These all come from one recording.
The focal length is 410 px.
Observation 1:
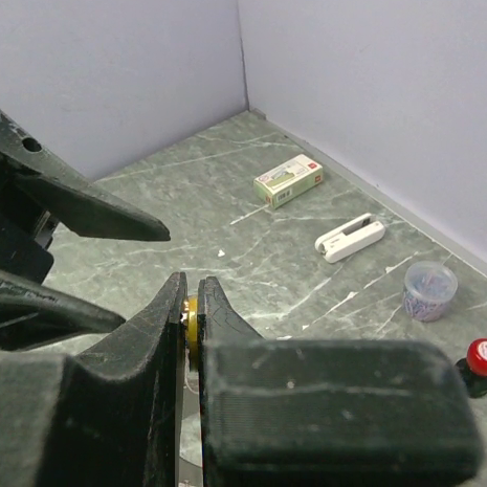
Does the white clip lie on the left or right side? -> right
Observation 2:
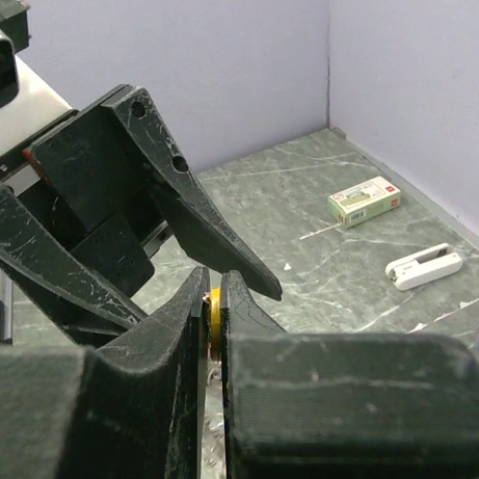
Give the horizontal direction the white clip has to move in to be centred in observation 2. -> left
